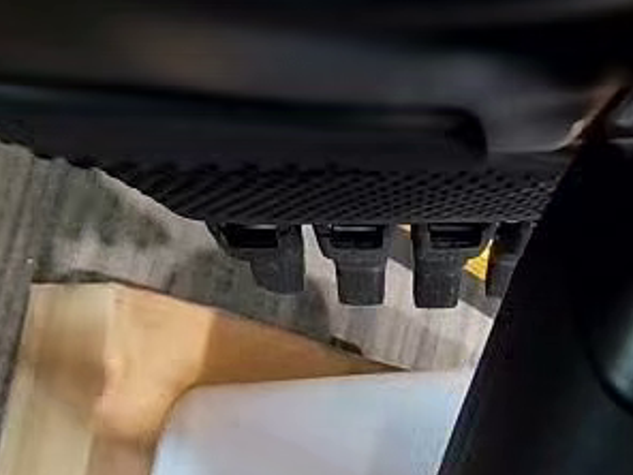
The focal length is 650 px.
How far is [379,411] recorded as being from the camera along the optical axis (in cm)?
30.4

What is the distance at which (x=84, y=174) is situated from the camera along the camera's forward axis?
59.8 centimetres

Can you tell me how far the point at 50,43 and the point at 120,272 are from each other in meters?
0.568

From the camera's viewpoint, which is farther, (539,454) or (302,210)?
(302,210)

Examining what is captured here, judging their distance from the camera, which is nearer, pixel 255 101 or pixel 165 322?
pixel 255 101

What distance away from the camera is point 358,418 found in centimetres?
31.6

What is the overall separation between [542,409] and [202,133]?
0.045m

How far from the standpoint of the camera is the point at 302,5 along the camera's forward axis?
54 mm

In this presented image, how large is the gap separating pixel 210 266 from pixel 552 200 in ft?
1.982

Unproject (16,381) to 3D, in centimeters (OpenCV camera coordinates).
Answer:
(-24.0, 11.9, 55.0)

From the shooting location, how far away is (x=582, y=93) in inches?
2.28

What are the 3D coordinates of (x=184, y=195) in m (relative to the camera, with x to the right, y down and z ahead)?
(-0.019, -0.006, 0.104)

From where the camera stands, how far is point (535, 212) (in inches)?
4.14

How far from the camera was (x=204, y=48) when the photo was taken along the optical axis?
0.058 m

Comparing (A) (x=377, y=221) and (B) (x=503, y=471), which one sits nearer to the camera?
(B) (x=503, y=471)

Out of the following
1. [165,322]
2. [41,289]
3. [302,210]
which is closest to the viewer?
[302,210]

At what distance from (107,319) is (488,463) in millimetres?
437

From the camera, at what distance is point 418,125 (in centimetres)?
6.4

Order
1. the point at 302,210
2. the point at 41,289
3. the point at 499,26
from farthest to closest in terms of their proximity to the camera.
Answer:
the point at 41,289
the point at 302,210
the point at 499,26

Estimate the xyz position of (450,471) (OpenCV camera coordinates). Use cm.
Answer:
(1.8, 3.1, 8.2)

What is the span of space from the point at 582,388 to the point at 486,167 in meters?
0.029

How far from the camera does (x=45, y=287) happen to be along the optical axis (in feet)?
1.799

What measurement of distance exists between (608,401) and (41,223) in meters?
0.573
